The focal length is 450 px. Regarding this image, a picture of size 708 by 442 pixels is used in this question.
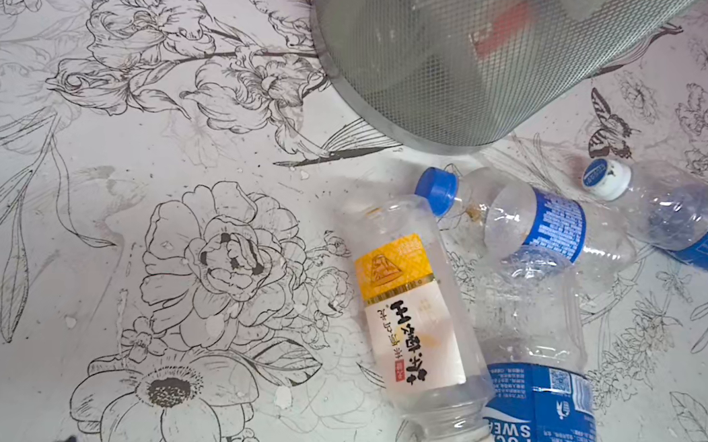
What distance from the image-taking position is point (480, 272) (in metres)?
0.36

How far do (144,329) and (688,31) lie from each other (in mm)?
743

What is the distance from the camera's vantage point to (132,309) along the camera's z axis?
0.26 m

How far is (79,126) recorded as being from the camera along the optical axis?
27.9 cm

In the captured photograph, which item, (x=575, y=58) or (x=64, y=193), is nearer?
(x=64, y=193)

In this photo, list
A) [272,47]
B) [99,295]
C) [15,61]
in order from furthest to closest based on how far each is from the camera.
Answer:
[272,47] → [15,61] → [99,295]

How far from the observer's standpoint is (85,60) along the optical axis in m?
0.30

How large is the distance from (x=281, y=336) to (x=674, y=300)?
0.37 meters

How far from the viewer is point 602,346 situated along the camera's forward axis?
0.39m

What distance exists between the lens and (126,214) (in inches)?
10.72

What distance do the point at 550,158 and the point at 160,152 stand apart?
1.159 ft

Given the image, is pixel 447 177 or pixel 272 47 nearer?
pixel 447 177

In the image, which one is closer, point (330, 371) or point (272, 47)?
point (330, 371)

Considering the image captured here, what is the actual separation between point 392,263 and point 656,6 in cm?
18.1

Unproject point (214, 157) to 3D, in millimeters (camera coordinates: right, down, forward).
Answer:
(-101, -42, 310)

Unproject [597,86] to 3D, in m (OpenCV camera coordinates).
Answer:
(0.260, -0.138, 0.524)

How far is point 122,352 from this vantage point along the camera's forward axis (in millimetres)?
246

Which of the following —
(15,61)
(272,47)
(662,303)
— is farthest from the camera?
(662,303)

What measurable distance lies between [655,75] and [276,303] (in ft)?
1.76

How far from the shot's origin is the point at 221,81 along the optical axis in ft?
1.10

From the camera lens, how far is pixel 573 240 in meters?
0.35

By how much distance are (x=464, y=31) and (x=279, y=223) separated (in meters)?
0.17

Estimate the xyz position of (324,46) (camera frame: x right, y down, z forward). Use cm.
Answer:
(-2.7, -13.5, 36.9)
